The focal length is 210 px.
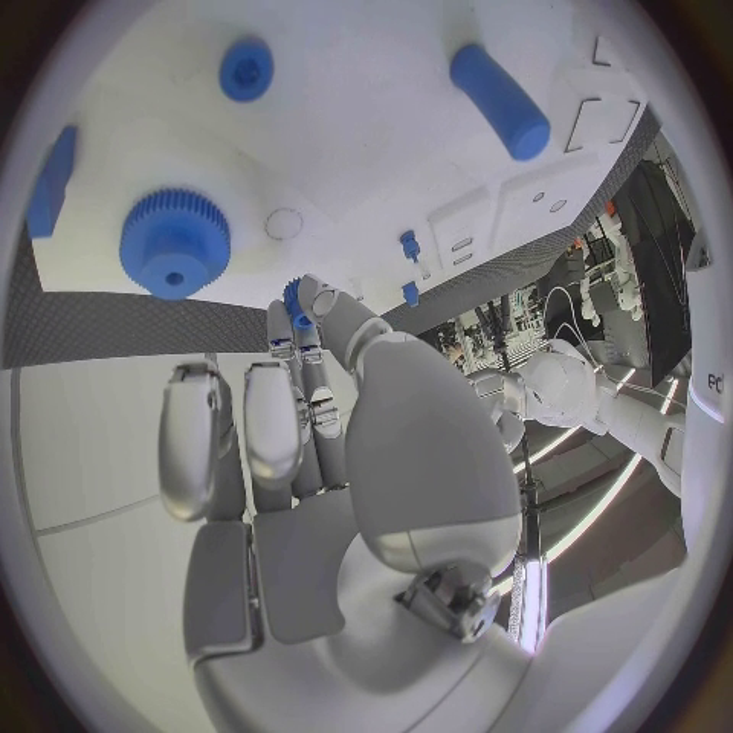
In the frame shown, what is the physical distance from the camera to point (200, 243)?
0.08 m

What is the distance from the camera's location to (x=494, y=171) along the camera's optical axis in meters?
0.11

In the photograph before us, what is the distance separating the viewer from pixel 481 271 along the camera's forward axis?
0.31 metres

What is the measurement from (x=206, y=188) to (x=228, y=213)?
0.73 inches

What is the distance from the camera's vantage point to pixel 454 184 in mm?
117

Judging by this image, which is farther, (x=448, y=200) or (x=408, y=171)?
(x=448, y=200)

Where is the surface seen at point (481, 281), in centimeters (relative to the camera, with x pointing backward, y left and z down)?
(-36.6, -25.0, -13.9)

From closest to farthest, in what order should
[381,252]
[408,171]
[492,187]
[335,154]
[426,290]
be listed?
[335,154] < [408,171] < [492,187] < [381,252] < [426,290]

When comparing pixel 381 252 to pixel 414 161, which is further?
pixel 381 252

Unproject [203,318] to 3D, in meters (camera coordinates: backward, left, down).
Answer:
(-0.181, 0.165, -0.041)

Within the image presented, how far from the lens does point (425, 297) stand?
356 mm

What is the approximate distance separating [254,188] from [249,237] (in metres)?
0.03

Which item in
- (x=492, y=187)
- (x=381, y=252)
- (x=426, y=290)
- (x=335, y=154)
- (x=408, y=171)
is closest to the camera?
(x=335, y=154)

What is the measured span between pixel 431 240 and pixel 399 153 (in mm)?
109

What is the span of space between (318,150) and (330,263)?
9.8 centimetres

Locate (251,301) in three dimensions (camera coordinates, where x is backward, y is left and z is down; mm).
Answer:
(-181, 105, -50)

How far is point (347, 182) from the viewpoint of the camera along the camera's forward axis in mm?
96

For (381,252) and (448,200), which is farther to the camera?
(381,252)

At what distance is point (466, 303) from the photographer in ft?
1.65

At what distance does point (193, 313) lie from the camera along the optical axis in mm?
164

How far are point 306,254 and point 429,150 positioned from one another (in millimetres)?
103

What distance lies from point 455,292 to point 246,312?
379 mm

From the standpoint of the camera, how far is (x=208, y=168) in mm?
59
